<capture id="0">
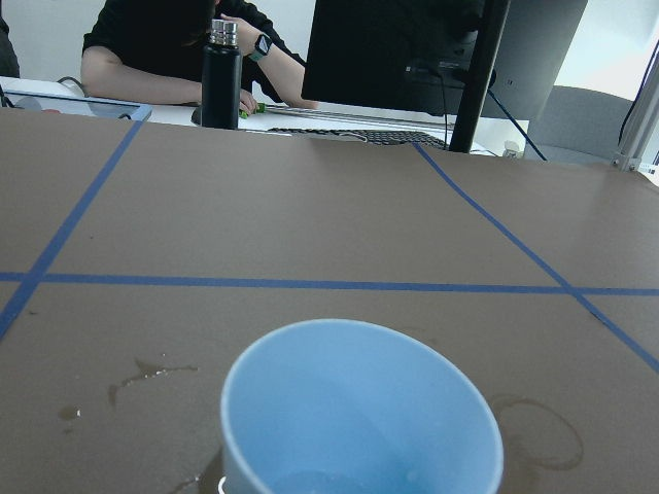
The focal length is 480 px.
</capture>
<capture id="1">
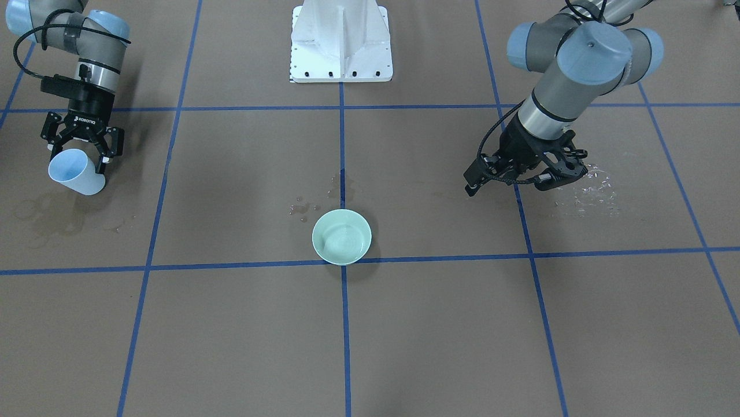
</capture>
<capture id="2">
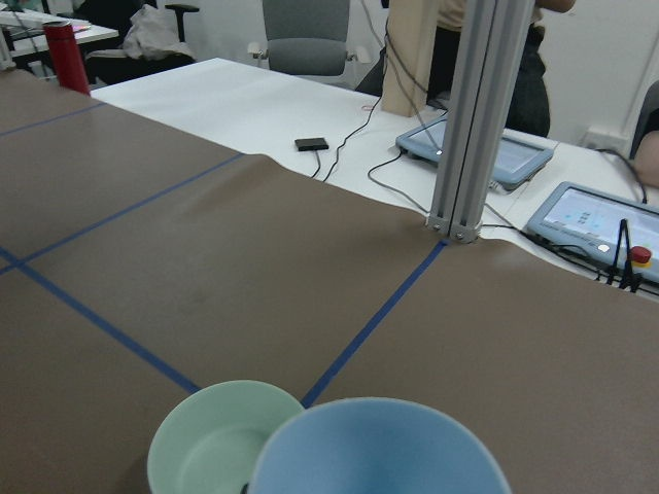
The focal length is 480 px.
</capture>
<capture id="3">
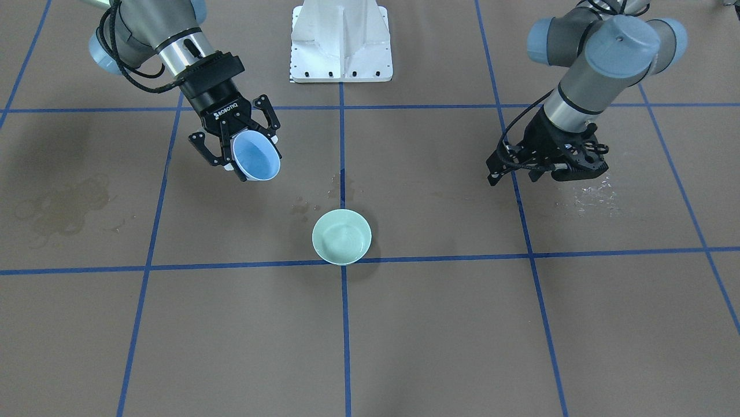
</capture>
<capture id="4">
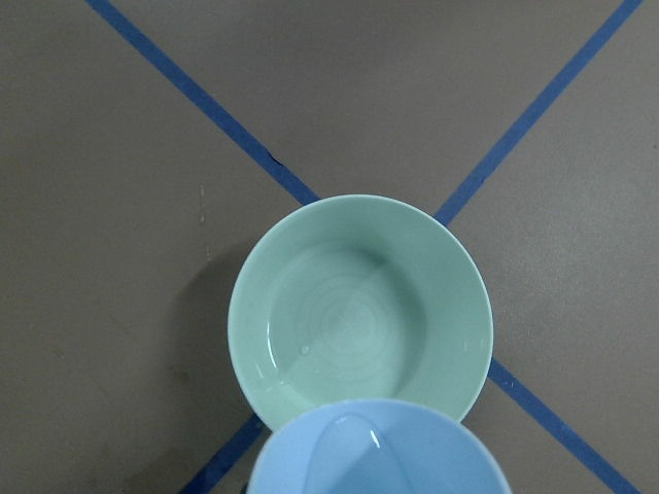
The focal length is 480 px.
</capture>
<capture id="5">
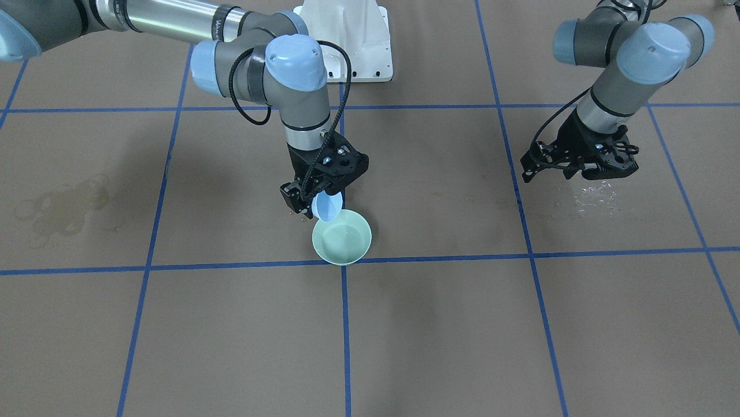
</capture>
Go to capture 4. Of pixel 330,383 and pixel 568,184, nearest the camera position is pixel 330,383.
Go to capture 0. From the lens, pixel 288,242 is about three hundred ninety-seven millimetres away.
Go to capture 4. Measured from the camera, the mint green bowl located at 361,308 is two hundred fifty-four millimetres away.
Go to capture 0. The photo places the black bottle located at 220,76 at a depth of eight hundred fifty-six millimetres.
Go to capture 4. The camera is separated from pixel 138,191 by two hundred sixty-one millimetres.
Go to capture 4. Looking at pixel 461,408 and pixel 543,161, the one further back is pixel 543,161.
